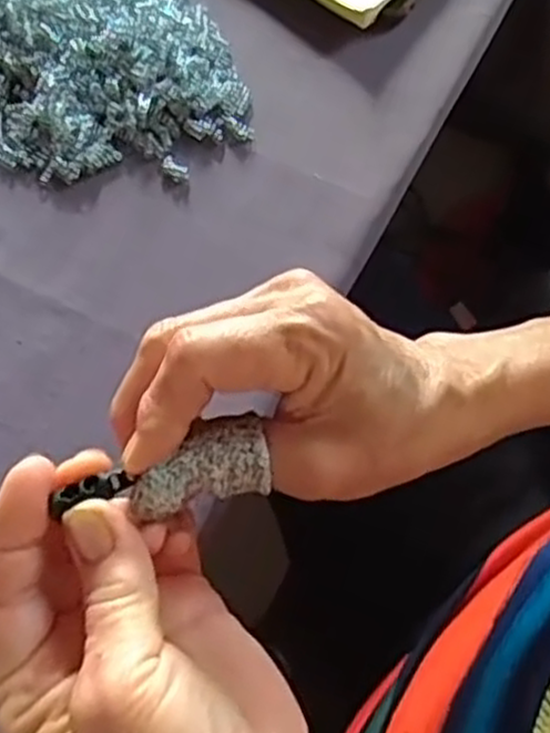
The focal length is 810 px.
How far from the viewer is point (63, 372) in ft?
1.209

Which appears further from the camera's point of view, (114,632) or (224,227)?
(224,227)

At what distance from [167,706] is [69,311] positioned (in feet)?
0.653

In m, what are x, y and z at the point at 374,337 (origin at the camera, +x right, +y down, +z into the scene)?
(0.031, -0.010, 0.254)

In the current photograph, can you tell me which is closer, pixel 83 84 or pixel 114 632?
pixel 114 632

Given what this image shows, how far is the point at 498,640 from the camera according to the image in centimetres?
32.6

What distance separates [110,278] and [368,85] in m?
0.169

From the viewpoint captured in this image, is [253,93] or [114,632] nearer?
[114,632]

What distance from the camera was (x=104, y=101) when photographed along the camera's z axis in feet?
1.336

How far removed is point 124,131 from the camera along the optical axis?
0.406 meters

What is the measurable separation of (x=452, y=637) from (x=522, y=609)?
0.039m

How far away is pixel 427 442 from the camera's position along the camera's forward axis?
0.268m

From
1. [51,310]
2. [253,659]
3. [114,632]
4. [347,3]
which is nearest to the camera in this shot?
[114,632]

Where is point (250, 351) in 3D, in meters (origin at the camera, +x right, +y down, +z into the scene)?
(-0.007, -0.005, 0.236)

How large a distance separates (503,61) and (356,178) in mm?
367

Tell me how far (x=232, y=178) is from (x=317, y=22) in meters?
0.112

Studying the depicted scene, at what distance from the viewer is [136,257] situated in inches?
15.37

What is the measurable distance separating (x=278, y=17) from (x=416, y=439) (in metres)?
0.284

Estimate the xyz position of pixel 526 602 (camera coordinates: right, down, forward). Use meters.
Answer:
(0.101, 0.093, 0.333)

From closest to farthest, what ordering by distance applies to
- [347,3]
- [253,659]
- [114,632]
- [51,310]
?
[114,632] → [253,659] → [51,310] → [347,3]

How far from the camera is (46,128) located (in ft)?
1.332

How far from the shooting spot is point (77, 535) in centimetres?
24.7

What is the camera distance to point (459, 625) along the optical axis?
1.189ft
